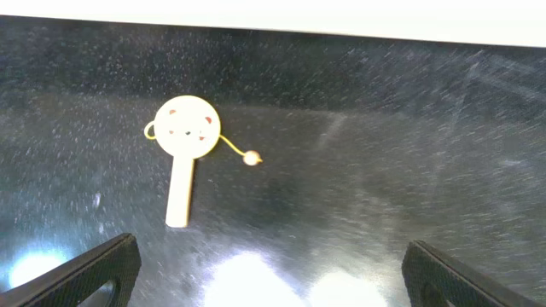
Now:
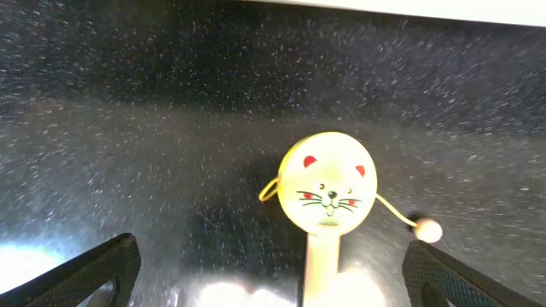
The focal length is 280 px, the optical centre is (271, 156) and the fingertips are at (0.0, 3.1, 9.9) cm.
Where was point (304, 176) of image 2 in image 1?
[169, 120]
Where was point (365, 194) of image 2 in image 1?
[211, 134]
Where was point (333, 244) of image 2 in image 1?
[189, 164]
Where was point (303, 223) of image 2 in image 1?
[169, 150]
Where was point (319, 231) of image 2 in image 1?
[179, 155]
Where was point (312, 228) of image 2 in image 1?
[175, 153]
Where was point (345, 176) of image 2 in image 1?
[197, 123]
